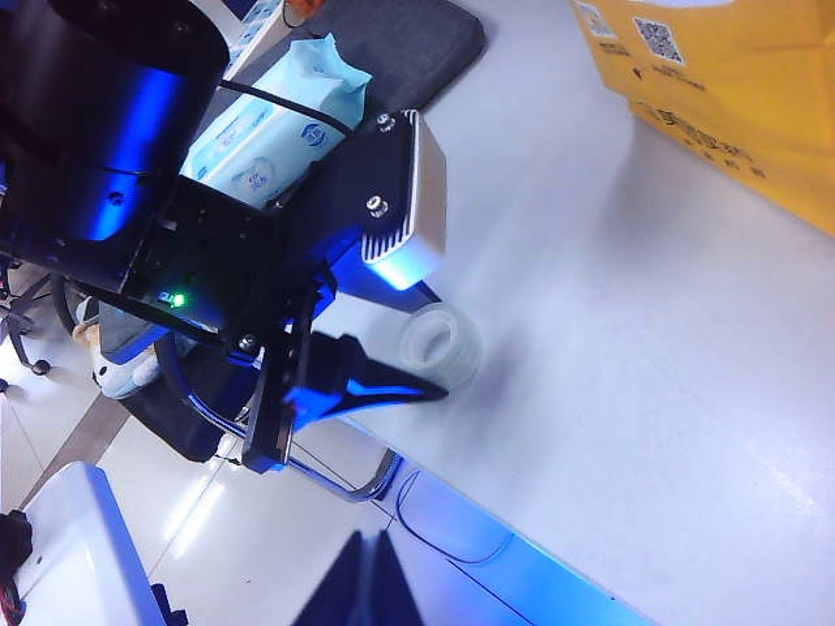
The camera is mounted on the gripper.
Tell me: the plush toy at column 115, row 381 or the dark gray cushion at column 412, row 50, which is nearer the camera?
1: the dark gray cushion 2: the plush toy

1

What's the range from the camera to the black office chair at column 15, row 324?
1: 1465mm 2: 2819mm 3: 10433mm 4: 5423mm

2

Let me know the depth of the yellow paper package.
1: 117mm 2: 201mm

2

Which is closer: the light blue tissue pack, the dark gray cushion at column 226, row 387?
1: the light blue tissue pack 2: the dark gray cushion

1

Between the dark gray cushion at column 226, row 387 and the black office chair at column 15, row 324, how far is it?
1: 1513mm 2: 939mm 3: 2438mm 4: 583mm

3

